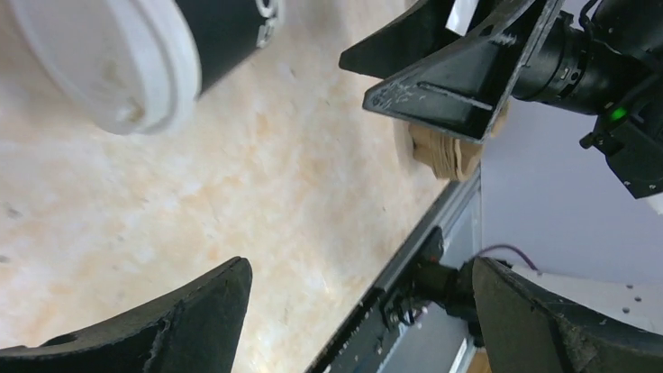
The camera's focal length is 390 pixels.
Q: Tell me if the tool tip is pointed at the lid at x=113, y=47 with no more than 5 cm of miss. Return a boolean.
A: False
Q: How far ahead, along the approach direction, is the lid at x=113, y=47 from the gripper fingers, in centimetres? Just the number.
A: 7.7
